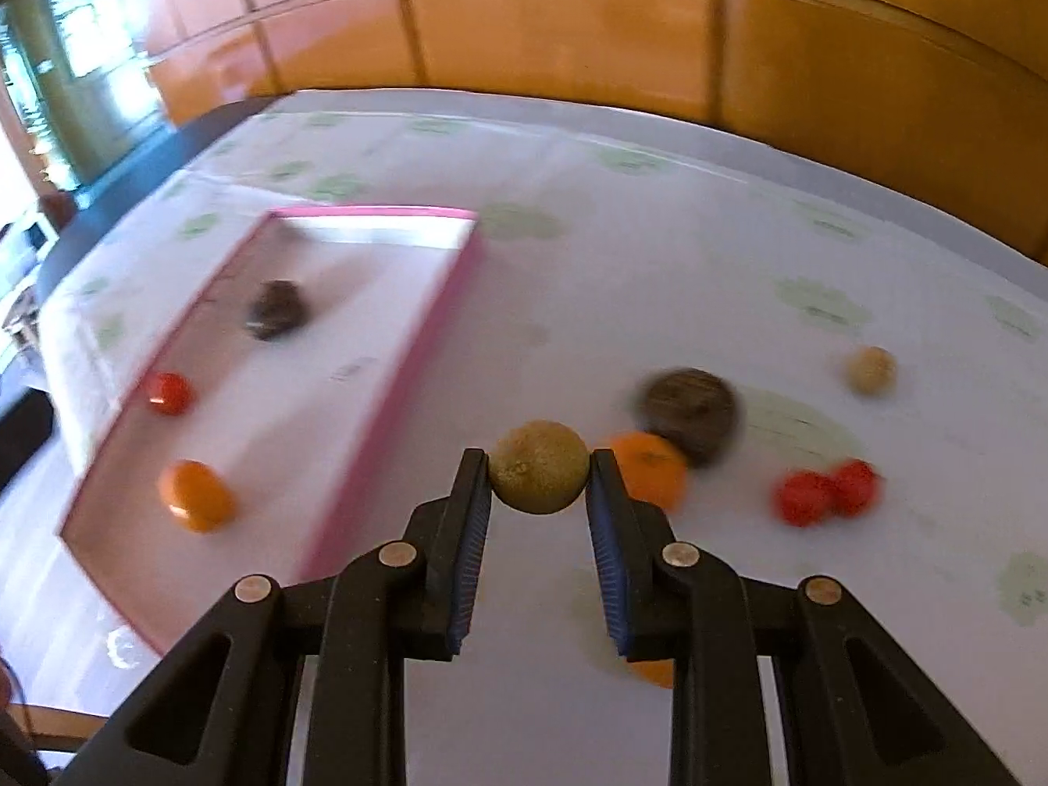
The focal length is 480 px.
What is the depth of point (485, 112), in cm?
46.1
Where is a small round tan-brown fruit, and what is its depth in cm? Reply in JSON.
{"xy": [540, 466], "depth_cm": 10.6}
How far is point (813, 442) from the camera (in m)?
0.21
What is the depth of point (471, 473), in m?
0.10
